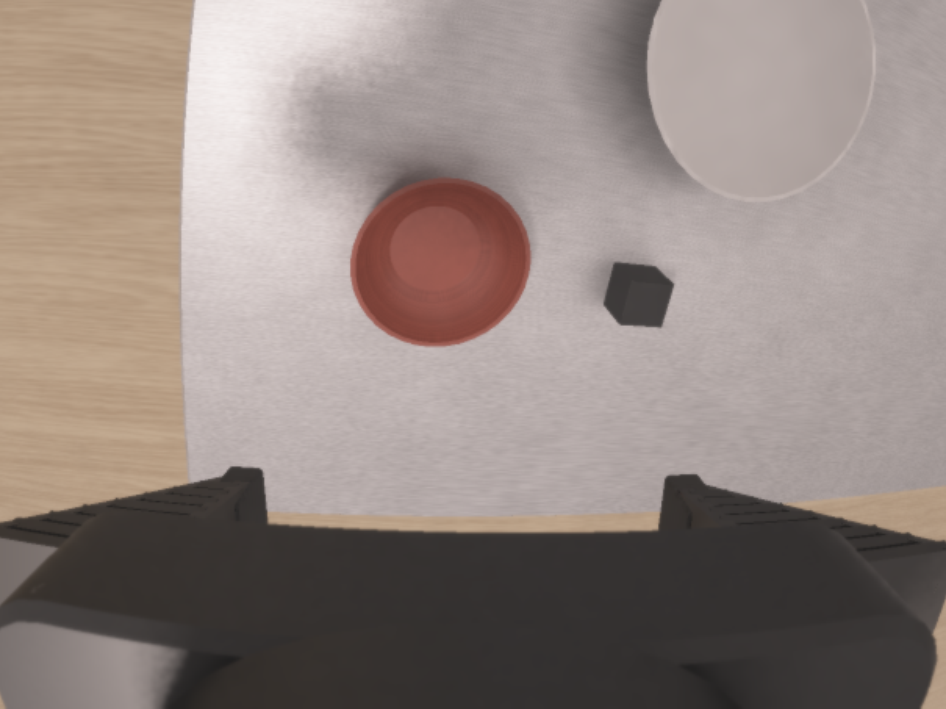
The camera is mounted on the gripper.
[INFO] alignment offset from the gripper axis to the block seen at (638, 295): right: 4.3 inches and up: 0.0 inches
[INFO] lateral and vertical end effector move to the bowl seen at (760, 72): right: 7.5 inches and up: 5.8 inches
[INFO] fingertip closer (the spot at (646, 465) or the bowl seen at (440, 262)): the bowl seen at (440, 262)
[INFO] TCP to the block seen at (638, 295) along tool axis: 11.3 inches
[INFO] vertical end effector jog to the spot at (363, 511) in wrist frame: down: 6.8 inches
[INFO] lateral correction for the spot at (363, 511): left: 3.1 inches
